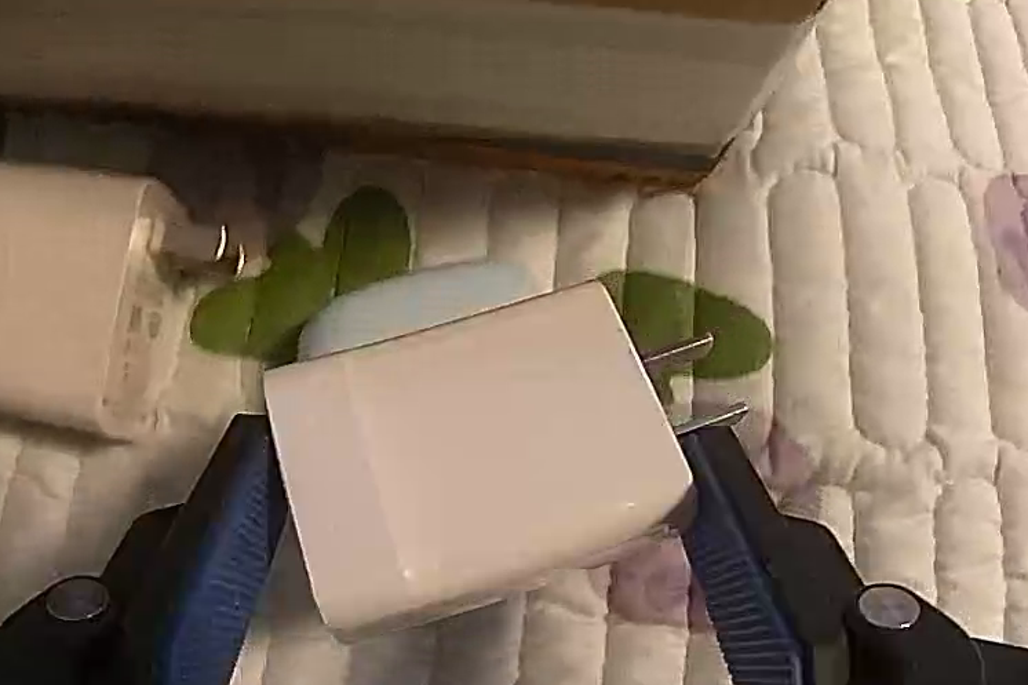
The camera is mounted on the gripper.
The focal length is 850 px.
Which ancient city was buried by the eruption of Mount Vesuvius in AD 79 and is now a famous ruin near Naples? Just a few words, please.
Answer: Pompeii
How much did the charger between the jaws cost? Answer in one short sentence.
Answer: I can't tell its price from the photo.
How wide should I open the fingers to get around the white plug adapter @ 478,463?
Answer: around 5.0 centimetres
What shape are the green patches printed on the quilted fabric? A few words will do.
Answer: Rounded, leaf-like ovals
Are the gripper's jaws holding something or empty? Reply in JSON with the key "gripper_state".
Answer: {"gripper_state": "holding something"}
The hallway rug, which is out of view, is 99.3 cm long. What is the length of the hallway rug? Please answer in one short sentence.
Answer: The hallway rug is 99.3 cm long.
